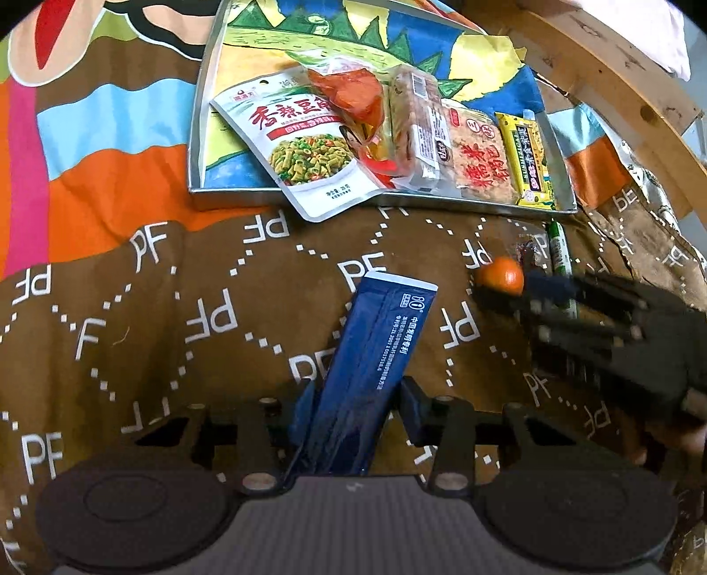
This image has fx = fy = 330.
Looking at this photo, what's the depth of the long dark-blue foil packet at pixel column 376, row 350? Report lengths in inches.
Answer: 5.5 in
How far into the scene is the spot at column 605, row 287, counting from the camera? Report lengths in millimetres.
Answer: 171 mm
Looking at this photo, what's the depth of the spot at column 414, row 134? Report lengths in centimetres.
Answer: 21.8 cm
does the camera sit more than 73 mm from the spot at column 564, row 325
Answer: Yes
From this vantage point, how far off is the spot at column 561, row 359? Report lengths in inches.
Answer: 5.3 in
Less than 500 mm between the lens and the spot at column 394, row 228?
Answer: Yes
